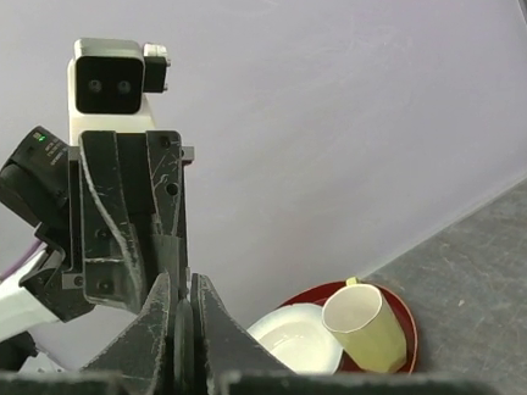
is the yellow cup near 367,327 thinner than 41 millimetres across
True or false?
false
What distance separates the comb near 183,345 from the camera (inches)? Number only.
3.6
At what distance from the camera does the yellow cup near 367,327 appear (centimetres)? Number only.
57.9
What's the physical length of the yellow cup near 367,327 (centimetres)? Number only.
12.6
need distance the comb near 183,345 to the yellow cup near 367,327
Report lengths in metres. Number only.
0.543
